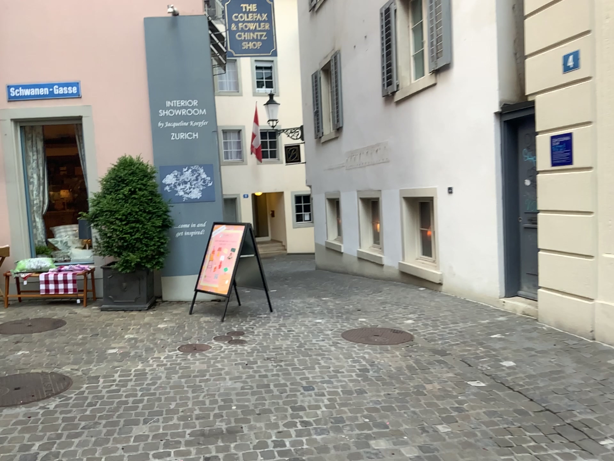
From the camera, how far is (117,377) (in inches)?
148

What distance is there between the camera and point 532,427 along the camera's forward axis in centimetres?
296

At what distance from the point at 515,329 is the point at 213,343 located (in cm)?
288

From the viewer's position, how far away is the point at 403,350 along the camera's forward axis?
174 inches

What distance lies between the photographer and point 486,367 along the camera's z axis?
3930mm

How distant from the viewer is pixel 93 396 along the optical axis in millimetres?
3395

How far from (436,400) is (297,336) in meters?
1.82

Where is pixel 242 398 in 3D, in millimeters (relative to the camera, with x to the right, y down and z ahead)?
(-389, 1095, 3346)

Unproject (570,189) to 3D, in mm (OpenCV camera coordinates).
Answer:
(2498, -381, 4758)

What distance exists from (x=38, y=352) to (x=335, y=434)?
2.91 meters

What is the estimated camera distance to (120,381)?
3666 mm

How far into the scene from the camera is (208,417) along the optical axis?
3062 millimetres

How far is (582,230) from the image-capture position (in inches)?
178

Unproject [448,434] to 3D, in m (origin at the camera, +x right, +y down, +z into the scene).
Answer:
(0.82, 1.14, 2.87)

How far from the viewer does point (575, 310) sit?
4609mm
